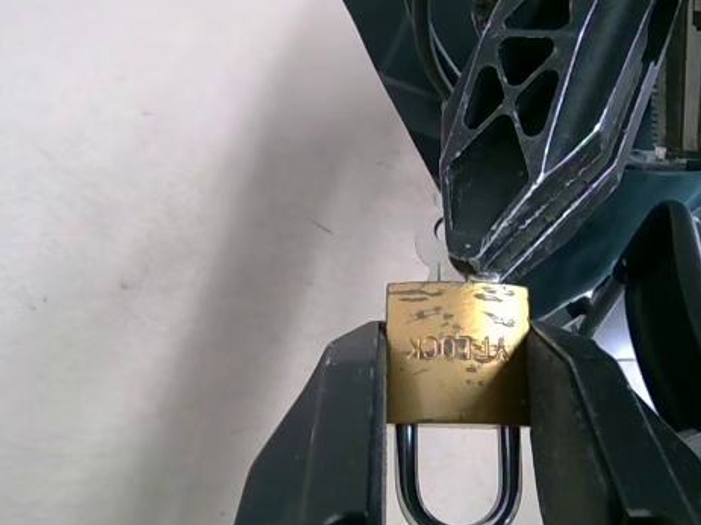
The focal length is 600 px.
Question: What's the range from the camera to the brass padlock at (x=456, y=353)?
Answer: 3.5 inches, roughly.

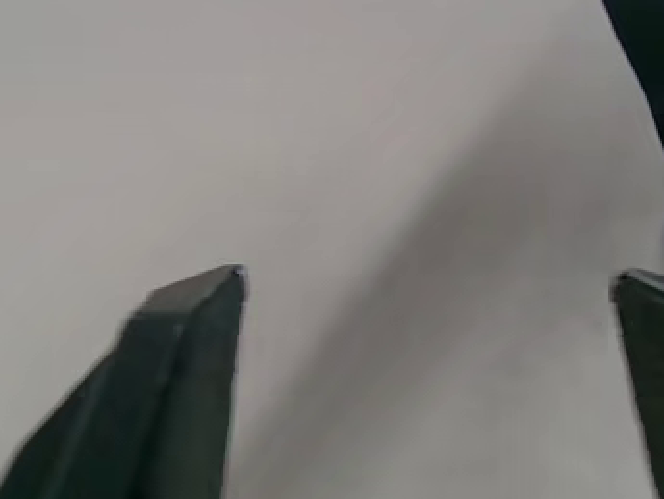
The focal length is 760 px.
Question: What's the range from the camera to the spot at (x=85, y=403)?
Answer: 2.8 inches, roughly.

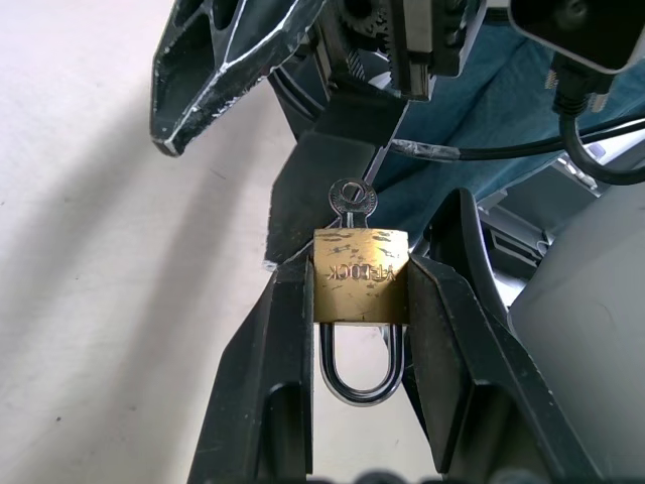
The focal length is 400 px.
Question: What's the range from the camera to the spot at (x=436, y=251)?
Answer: 19.5 inches, roughly.

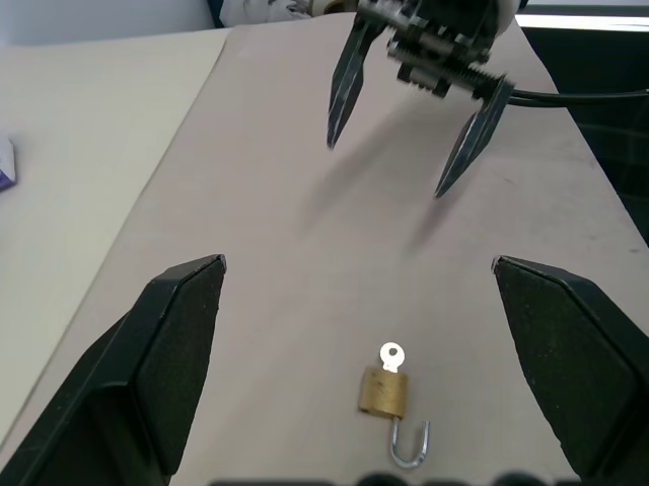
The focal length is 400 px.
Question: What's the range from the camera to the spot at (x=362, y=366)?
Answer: 8.7 inches, roughly.

